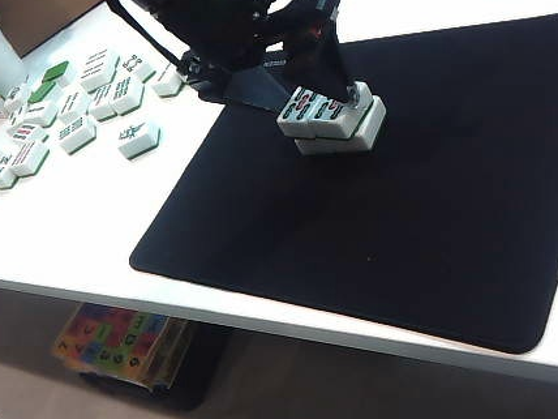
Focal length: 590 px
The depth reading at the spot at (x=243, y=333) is 153.8 cm.
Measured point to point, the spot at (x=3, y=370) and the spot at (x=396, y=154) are 185.6 cm apart.
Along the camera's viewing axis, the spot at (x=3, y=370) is 191.9 cm out.
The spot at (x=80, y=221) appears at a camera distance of 64.3 cm.
